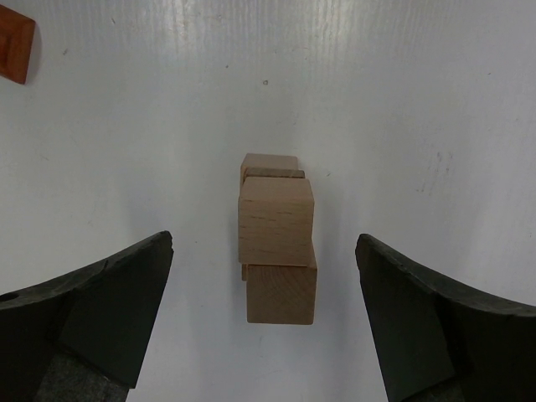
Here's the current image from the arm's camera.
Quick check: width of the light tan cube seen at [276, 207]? about 1.1 inches
